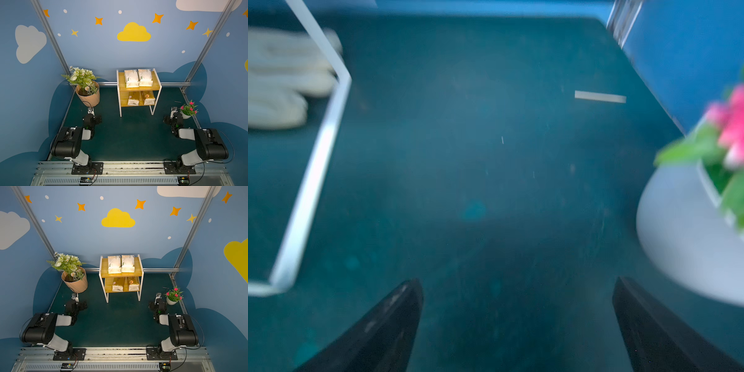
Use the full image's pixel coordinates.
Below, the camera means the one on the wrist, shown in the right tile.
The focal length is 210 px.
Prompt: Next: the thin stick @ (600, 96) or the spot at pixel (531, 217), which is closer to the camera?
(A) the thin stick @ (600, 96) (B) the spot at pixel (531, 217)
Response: B

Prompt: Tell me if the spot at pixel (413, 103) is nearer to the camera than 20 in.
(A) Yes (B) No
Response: A

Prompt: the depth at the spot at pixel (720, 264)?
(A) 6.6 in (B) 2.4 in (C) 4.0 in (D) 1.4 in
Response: C

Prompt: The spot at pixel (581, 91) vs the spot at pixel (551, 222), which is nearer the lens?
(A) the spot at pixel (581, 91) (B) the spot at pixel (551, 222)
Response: B

